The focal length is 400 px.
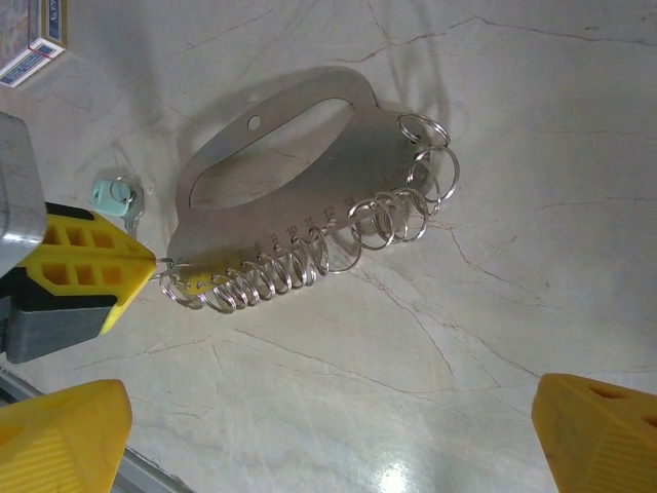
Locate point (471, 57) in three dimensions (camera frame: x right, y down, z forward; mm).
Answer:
(60, -78, 163)

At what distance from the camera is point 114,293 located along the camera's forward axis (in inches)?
6.85

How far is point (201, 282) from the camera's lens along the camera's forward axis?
22.0 centimetres

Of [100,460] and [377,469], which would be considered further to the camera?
[377,469]

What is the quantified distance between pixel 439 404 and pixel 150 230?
0.197m

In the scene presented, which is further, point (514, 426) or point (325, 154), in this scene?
point (325, 154)

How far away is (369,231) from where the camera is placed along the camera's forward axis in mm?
179

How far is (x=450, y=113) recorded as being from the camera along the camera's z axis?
0.166m

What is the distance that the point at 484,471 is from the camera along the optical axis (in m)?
0.148

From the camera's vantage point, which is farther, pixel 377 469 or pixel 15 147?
pixel 377 469

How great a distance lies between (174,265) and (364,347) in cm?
12.7

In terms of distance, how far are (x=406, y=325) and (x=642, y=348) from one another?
79mm

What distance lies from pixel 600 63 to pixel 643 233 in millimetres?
62

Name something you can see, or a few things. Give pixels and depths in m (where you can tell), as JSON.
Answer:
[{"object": "keyring", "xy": [287, 195]}, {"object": "key", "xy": [111, 192], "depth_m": 0.272}]

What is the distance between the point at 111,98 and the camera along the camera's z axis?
290 mm

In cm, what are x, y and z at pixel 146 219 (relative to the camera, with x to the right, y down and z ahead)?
(-11.4, -1.8, 25.8)

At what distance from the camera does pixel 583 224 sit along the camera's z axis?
0.139 m

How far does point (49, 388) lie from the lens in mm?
299
